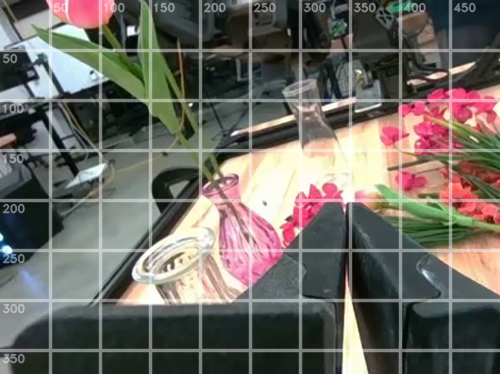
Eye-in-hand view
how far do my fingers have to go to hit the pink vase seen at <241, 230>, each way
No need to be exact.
Left: 0.07 meters, down: 0.15 meters, forward: 0.24 meters.
